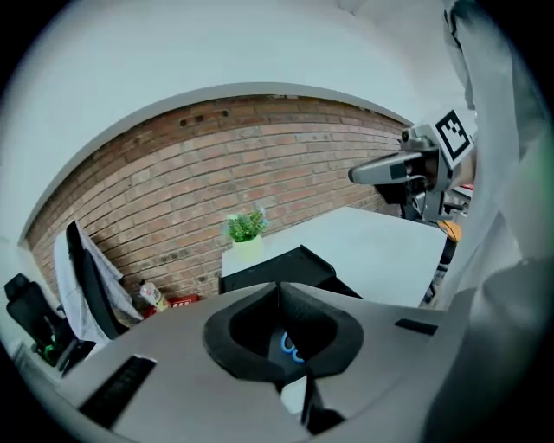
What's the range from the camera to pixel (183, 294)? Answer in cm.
about 62.3 cm
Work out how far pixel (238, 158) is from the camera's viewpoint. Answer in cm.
about 57.4 cm
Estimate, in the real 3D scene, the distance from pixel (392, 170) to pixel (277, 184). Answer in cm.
about 56.8 cm
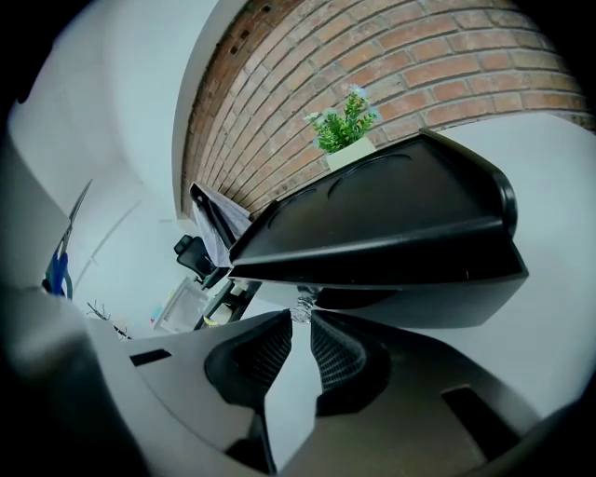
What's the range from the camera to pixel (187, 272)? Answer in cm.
about 193.7 cm
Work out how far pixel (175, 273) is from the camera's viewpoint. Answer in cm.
about 181.2 cm
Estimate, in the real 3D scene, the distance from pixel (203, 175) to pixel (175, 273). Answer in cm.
about 189.0 cm
